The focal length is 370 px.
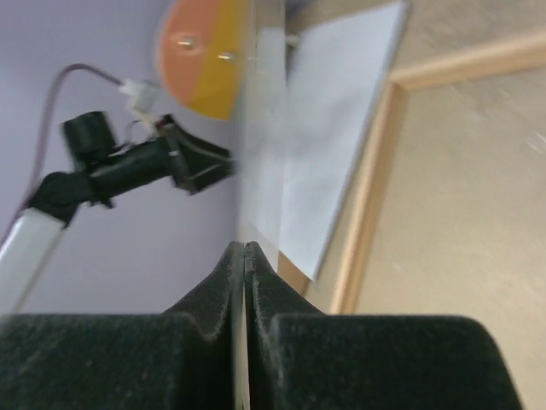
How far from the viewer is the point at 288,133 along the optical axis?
0.705 meters

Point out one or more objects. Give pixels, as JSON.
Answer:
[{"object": "thin clear sheet", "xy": [248, 171]}]

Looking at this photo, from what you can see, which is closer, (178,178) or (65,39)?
(178,178)

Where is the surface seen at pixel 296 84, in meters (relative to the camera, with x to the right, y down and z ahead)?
(0.043, -0.231, 0.716)

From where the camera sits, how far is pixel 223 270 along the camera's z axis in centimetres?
10.8

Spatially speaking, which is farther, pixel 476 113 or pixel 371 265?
pixel 371 265

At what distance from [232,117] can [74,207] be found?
35.7 centimetres

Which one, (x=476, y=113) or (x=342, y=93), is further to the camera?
(x=342, y=93)

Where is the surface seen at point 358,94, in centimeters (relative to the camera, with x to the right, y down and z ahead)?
(12.2, -15.8, 54.3)

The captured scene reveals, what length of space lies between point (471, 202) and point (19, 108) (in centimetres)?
77.0

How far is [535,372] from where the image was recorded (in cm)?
29.1

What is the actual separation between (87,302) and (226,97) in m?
0.509

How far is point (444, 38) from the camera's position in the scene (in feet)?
1.393

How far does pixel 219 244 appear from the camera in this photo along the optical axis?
34.05 inches

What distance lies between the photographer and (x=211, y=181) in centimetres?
51.7

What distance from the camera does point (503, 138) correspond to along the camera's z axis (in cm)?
34.7

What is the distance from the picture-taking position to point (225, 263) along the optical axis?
11.4 centimetres
